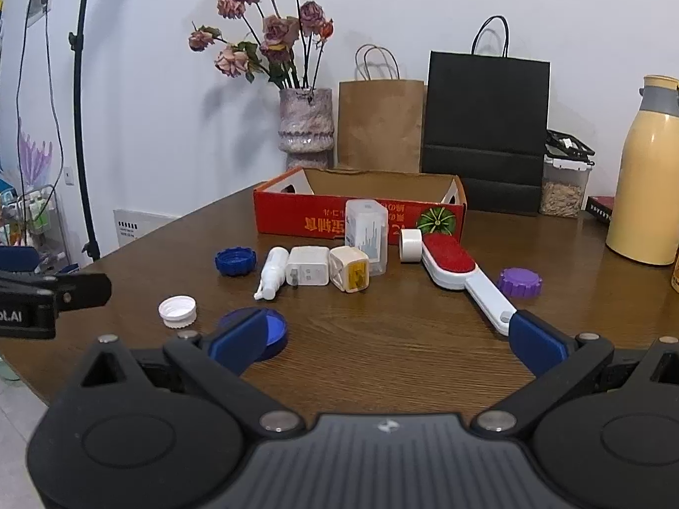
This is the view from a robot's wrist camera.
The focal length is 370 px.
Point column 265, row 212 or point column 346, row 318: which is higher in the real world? Point column 265, row 212.
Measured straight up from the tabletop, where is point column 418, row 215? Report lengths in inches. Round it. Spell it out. Two inches.
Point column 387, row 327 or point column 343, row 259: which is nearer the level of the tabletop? Point column 387, row 327.
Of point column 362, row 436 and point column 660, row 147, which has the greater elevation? Point column 660, row 147.
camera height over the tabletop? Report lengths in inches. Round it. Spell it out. Eight inches.
